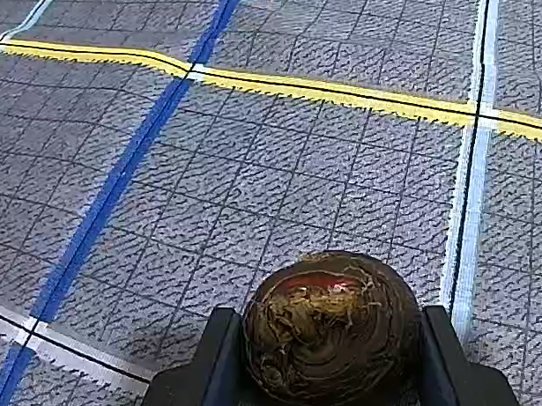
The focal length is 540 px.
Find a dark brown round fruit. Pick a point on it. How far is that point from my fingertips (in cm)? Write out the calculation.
Where the fingertips would meet: pixel (328, 334), depth ≈ 12.9 cm
Dark brown round fruit: pixel (331, 324), depth ≈ 10.2 cm
Ahead = object depth − fingertip depth = 10.2 − 12.9 = -2.7 cm
Right of the fingertips ≈ 0.0 cm
Down from the fingertips ≈ -1.0 cm
Total distance = √(ahead² + right² + down²) = √((-2.7)² + 0.0² + (-1.0)²) = 2.9 cm
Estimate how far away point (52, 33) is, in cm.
21.4
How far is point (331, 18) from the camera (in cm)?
21.2
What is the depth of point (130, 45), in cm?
20.5
